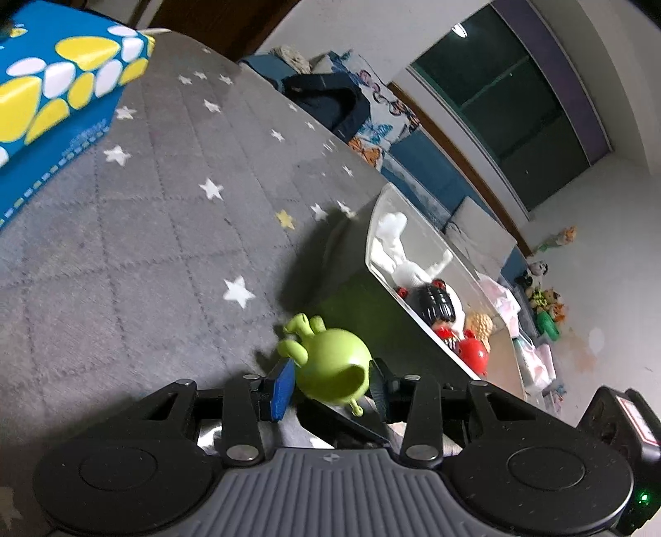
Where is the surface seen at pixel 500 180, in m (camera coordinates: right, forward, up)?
(1.547, 2.414, 1.020)

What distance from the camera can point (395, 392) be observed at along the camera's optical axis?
0.112 m

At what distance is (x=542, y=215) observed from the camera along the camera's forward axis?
2586 millimetres

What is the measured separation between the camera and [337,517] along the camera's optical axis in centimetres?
4.3

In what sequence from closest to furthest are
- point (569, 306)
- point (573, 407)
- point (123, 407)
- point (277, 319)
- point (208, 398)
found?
1. point (208, 398)
2. point (123, 407)
3. point (277, 319)
4. point (573, 407)
5. point (569, 306)

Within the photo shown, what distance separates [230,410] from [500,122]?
3.063 meters

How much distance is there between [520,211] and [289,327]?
10.545 feet

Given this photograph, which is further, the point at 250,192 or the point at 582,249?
the point at 582,249

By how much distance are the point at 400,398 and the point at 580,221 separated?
10.322 feet

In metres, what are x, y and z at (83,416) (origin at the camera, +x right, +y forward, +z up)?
(-0.116, 0.098, -0.059)

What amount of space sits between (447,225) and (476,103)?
1273 mm

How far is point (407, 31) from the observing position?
1328 mm

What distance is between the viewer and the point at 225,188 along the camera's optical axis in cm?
24.9

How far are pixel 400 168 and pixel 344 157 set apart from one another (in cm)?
147.4

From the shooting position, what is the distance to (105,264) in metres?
0.143

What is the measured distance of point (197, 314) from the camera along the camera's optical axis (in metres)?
0.174

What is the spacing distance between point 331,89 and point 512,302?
99.5 cm

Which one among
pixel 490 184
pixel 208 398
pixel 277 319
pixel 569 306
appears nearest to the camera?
pixel 208 398

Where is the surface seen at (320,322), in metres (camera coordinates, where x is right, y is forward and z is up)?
(-0.008, 0.203, -0.021)

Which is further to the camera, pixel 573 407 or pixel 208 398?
pixel 573 407

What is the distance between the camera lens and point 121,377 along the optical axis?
0.402ft

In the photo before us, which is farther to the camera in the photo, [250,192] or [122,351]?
[250,192]

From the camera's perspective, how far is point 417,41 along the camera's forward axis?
4.503ft
